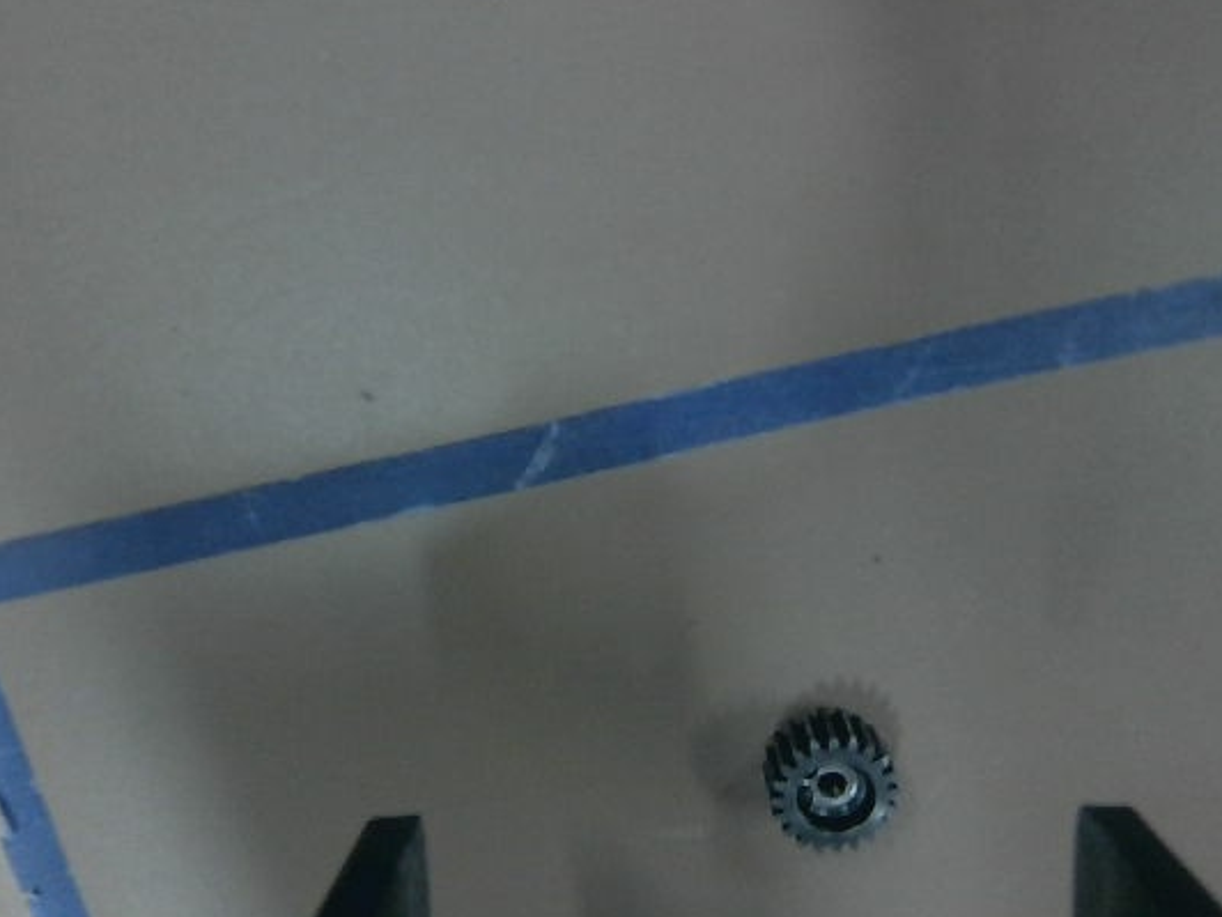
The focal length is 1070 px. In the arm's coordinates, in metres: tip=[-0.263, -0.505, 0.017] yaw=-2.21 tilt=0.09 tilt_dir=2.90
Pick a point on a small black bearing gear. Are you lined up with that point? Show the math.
Small black bearing gear: at (830, 768)
Going straight down, the gripper lands at: (727, 750)
Error right in the picture ~ 0.018 m
Error up in the picture ~ 0.000 m
Picture right, in the arm's axes = (cos(yaw), sin(yaw)) = (cos(-2.21), sin(-2.21)) = (-0.597, -0.803)
Picture up, in the arm's axes = (-sin(yaw), cos(yaw)) = (0.803, -0.597)
Move = error right * picture right + error up * picture up = 0.018 * (-0.597, -0.803) + 0.000 * (0.803, -0.597) = (-0.011, -0.014) m
New position = tip + move = (-0.263, -0.505) + (-0.011, -0.014) = (-0.274, -0.519) m
Length of the move = sqrt((-0.011)**2 + (-0.014)**2) = 0.018 m
Lined up (within 0.02 m)? 0.018 < 0.02, so yes
